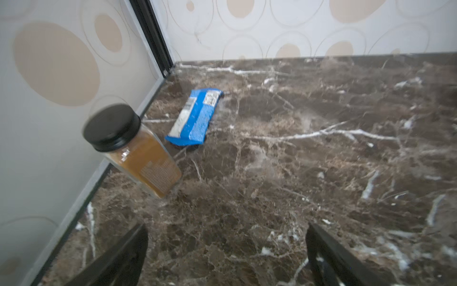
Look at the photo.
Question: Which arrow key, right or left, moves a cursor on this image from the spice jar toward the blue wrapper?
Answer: right

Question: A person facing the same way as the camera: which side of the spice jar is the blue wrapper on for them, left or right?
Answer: right

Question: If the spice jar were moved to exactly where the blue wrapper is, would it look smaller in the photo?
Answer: yes

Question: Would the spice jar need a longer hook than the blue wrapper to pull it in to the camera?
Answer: no

